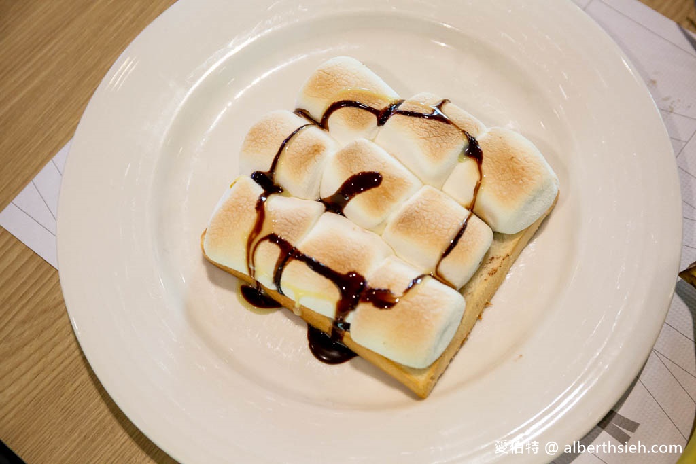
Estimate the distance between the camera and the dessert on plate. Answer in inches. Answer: 11.3in
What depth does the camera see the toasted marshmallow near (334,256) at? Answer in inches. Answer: 11.1in
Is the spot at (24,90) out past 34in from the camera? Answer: no
